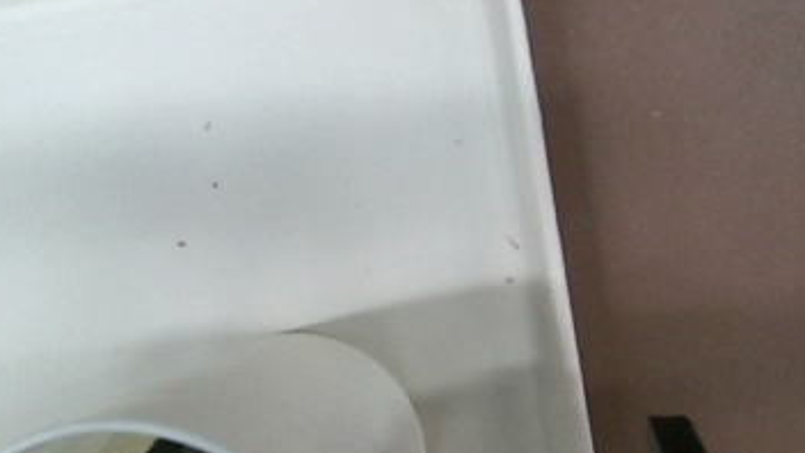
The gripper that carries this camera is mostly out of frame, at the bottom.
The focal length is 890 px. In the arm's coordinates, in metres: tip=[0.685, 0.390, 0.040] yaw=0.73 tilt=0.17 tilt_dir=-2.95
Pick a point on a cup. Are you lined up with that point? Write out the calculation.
Cup: pixel (289, 433)
Going straight down, the gripper lands at: (464, 378)
Gap right in the picture ≈ -0.022 m
Gap up in the picture ≈ 0.007 m, ignoring height (the point only appears below the landing spot because of the viewpoint)
Picture right, in the arm's axes = (cos(yaw), sin(yaw)) = (cos(0.73), sin(0.73)) = (0.745, 0.667)
Picture up, in the arm's axes = (-sin(yaw), cos(yaw)) = (-0.667, 0.745)
Move = gap right × picture right + gap up × picture up = -0.022 × (0.745, 0.667) + 0.007 × (-0.667, 0.745) = (-0.021, -0.009) m
Target = tip + move = (0.685, 0.390) + (-0.021, -0.009) = (0.664, 0.381) m
Length of the move = √((-0.021)² + (-0.009)²) = 0.023 m
Lined up (within 0.02 m)? 0.023 ≥ 0.02, so no
